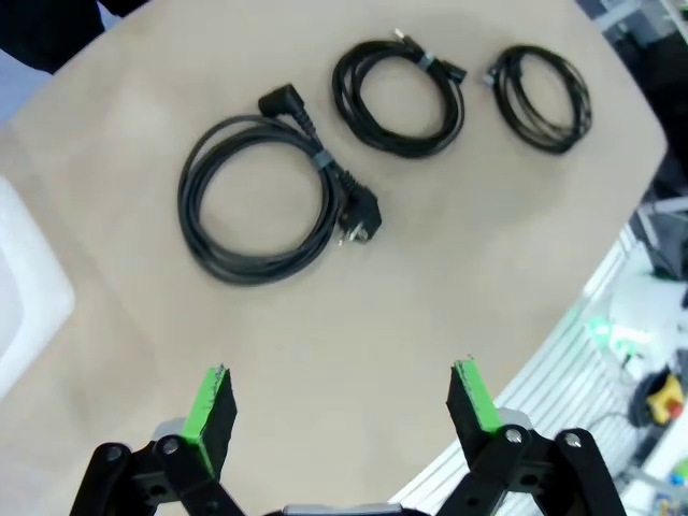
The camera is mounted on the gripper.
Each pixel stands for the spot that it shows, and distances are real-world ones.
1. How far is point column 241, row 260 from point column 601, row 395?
Best guess: 70.7 cm.
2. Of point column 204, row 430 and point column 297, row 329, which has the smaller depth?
I'd say point column 204, row 430.
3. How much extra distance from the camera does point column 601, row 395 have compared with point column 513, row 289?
21.0 cm.
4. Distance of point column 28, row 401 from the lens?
Close to 29.3 cm.
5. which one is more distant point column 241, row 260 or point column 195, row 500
I'd go with point column 241, row 260.
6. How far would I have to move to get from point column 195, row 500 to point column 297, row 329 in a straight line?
Looks like 28.5 cm.
